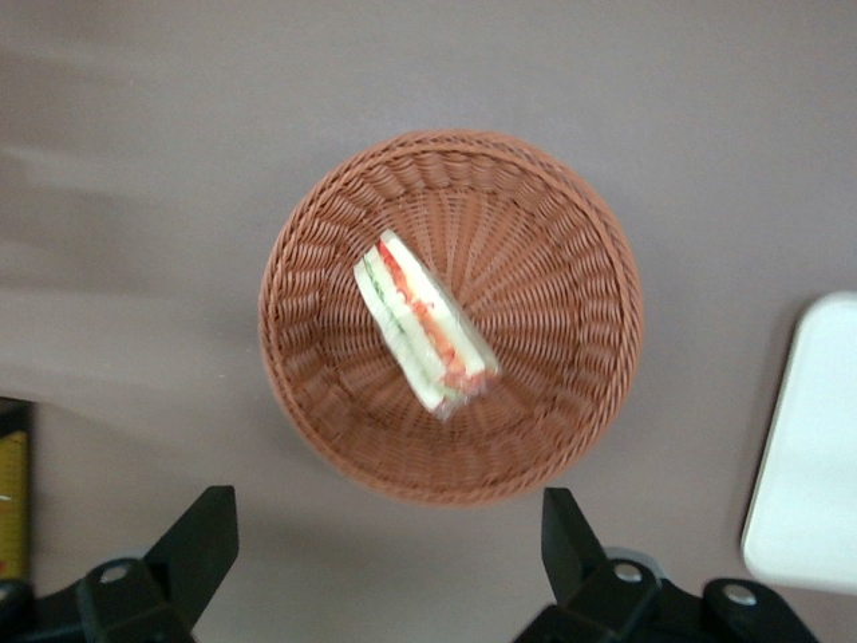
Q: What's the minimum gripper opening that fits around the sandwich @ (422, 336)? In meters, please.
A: 0.054
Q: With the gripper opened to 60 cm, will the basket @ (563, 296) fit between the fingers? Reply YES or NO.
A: YES
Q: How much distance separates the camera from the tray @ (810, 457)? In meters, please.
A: 0.462
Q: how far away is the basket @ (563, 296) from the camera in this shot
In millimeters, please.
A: 429
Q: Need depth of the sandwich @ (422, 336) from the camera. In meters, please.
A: 0.348
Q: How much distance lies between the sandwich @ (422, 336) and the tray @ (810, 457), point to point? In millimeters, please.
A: 381
